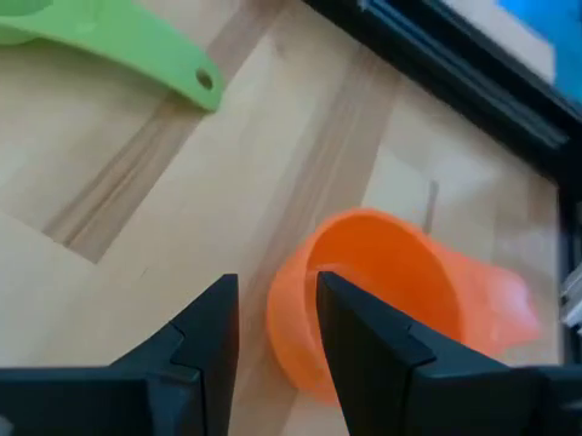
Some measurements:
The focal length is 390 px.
how much further forward from fingertips to the green measuring cup at 109,28
(Unit: meters) Answer in a sentence. Looking down the gripper's axis, the fingertips are behind the green measuring cup at 109,28 by 0.09m.
How far to go forward till I'm level with the orange cup at 460,294 (meters)? Answer in a sentence. The approach-axis offset between the TCP and the orange cup at 460,294 is 0.03m.
Need the left-right offset of the orange cup at 460,294 wrt the fingertips. (Unit: meters) Answer in a sentence. Centering the tool tip on the orange cup at 460,294 calls for a sideways translation of 0.07m right.
